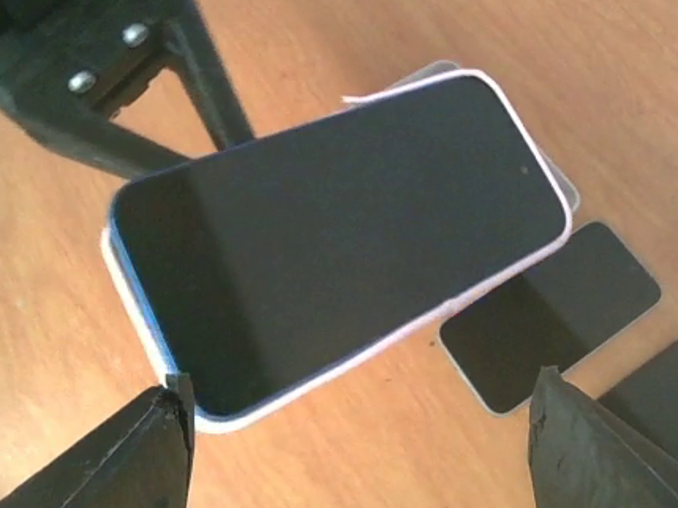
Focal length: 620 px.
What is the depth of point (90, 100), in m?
0.187
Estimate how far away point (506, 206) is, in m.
0.218
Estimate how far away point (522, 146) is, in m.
0.232
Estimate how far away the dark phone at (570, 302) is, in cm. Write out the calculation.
Actual size ≈ 14.3 cm
Endpoints: (465, 375), (634, 258)
Apparent size = √((634 - 465)² + (375 - 258)²) = 206 px
Distance = focal length · actual size / apparent size = 620 · 14.3 / 206 = 43.0 cm
